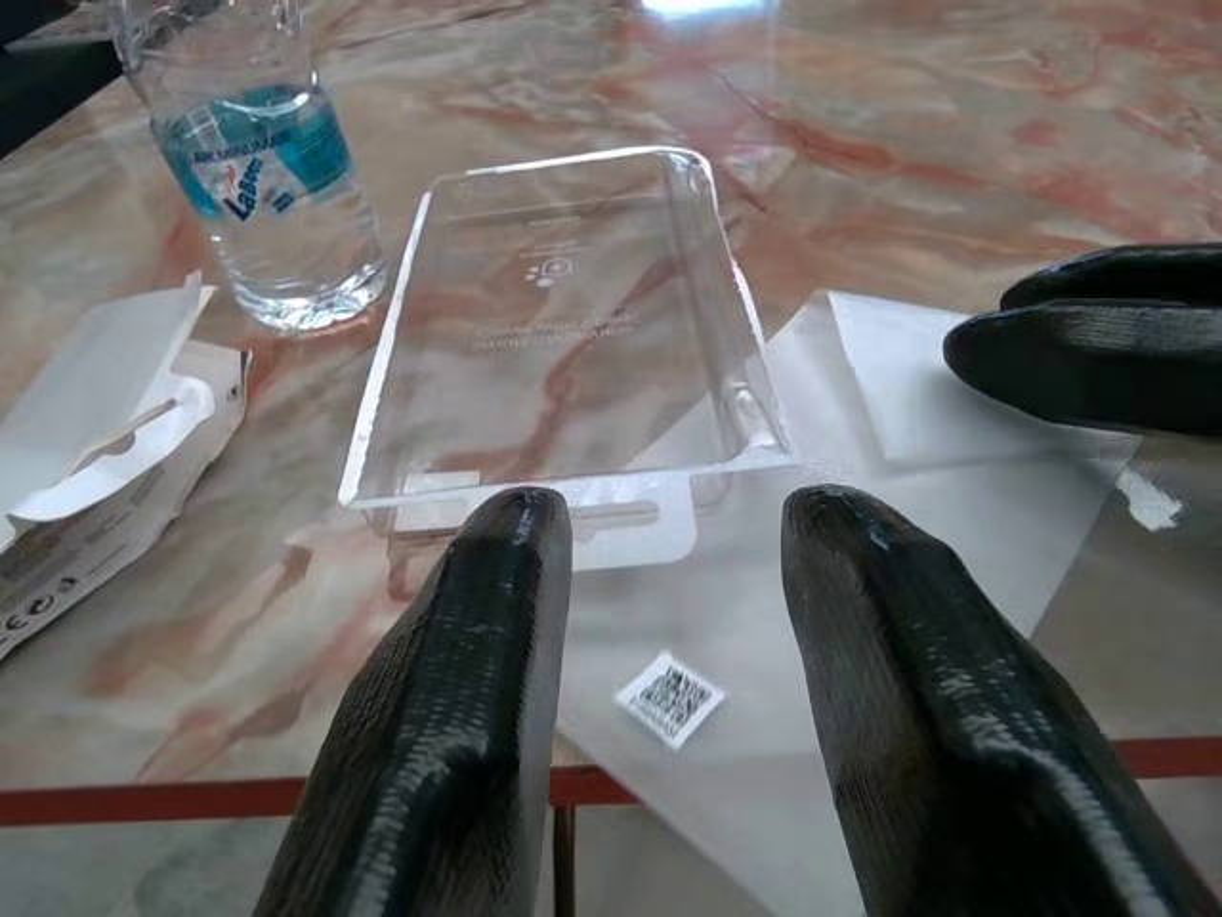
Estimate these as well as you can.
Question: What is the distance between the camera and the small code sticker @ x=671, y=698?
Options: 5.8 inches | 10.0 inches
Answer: 5.8 inches

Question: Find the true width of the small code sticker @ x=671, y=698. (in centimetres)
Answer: 1.5 centimetres

